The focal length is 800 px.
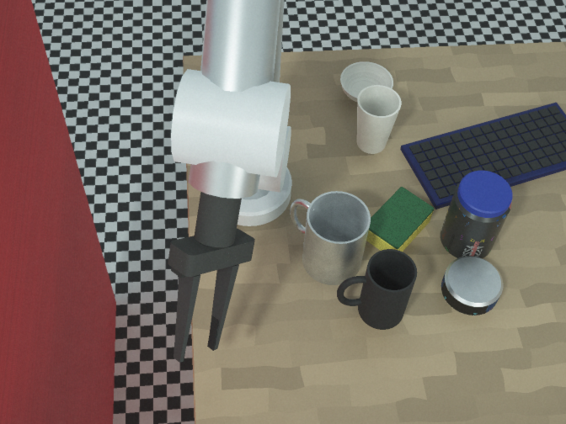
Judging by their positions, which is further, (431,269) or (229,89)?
(431,269)

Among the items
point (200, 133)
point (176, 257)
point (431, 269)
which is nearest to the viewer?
point (200, 133)

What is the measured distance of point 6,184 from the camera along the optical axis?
1101 mm

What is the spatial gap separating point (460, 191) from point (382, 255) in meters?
0.147

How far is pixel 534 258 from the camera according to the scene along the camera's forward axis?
122.4 centimetres

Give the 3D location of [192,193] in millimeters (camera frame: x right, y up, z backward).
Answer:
(-143, 30, -1271)

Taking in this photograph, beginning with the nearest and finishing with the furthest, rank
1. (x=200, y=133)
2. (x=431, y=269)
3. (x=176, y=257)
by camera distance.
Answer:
1. (x=200, y=133)
2. (x=176, y=257)
3. (x=431, y=269)

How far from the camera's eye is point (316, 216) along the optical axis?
1.171m

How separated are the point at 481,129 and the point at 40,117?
0.739 meters

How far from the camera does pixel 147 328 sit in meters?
2.139

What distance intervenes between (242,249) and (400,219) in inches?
14.71

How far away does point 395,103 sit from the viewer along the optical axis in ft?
4.194

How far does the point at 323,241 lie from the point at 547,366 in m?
0.362

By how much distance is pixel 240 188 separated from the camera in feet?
2.774

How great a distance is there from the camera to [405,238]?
3.911 ft

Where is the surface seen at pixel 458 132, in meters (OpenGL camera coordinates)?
(0.294, 0.133, -1.341)

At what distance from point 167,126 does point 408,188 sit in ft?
4.567

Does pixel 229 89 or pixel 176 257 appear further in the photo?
pixel 176 257

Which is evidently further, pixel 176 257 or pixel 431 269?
pixel 431 269

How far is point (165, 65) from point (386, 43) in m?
0.765

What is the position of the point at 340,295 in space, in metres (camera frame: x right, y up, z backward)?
(0.080, -0.116, -1.109)

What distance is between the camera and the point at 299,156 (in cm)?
132.1

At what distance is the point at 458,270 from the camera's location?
116.6cm
